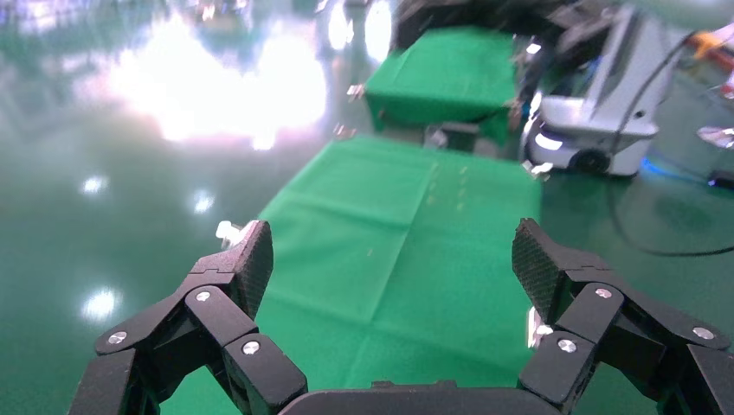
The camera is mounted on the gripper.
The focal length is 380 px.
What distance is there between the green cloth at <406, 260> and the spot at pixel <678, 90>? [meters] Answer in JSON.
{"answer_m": 3.98}

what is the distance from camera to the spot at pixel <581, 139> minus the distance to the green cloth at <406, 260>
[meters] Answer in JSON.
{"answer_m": 1.29}

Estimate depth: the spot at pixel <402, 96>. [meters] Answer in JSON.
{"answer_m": 1.44}

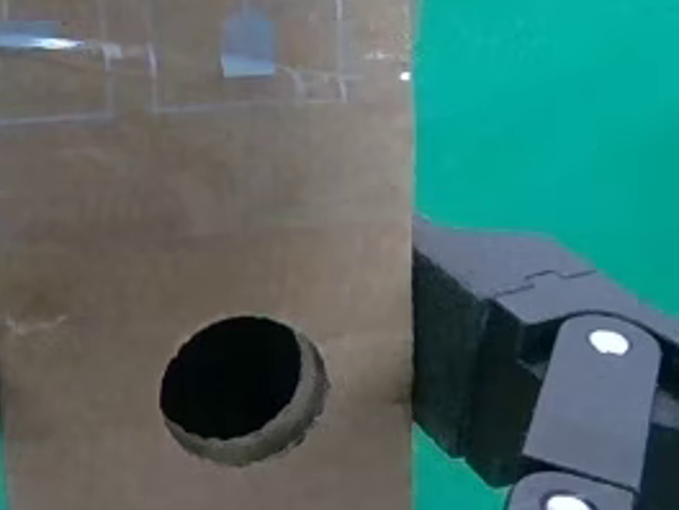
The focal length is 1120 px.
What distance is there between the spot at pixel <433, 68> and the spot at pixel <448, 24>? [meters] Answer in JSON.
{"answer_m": 0.03}

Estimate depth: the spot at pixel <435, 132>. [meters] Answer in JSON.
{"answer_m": 0.64}

